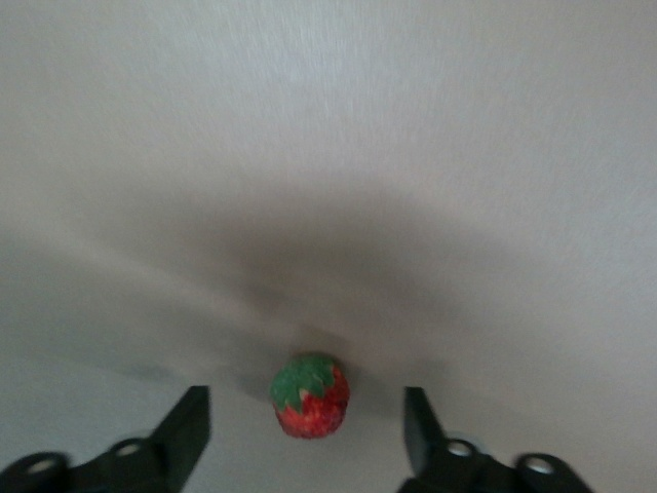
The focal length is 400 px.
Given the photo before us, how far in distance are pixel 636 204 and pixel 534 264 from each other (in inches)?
1.78

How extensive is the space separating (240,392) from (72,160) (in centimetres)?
11.4

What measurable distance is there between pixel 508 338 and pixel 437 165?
8.1 cm

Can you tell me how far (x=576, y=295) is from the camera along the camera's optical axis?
6.51 inches

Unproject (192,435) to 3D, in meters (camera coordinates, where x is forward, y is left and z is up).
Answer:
(0.136, 0.048, -0.064)

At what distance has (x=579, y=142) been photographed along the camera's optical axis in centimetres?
14.9

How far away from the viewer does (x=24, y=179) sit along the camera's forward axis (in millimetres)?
147

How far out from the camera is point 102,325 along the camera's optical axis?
6.44 inches

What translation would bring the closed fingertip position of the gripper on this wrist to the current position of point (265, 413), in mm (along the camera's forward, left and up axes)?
(13, 19, -10)

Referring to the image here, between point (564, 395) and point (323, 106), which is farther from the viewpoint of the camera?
point (564, 395)

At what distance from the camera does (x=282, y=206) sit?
0.153 m

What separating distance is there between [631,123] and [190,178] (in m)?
0.167

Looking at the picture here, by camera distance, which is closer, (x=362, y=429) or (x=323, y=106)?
(x=323, y=106)

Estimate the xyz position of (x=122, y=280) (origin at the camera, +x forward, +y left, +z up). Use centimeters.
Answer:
(15.9, 8.4, -1.2)

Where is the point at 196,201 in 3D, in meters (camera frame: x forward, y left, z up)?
(0.151, 0.051, 0.019)

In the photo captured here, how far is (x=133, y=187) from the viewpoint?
149 millimetres

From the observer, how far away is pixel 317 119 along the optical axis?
0.474 ft

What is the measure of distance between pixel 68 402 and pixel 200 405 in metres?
0.074

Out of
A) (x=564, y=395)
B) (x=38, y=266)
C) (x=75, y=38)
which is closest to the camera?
(x=75, y=38)

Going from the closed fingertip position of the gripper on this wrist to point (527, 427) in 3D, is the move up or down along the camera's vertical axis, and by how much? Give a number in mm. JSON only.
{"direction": "down", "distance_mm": 19}

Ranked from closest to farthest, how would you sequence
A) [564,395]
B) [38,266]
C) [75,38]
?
[75,38], [38,266], [564,395]

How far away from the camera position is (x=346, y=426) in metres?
0.179

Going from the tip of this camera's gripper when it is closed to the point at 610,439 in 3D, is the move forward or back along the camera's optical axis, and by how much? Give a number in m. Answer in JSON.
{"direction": "forward", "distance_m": 0.021}

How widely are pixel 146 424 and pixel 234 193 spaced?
0.370 feet

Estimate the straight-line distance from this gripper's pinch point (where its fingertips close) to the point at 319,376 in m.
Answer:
0.018

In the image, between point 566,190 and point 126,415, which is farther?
point 126,415

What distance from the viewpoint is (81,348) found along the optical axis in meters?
0.166
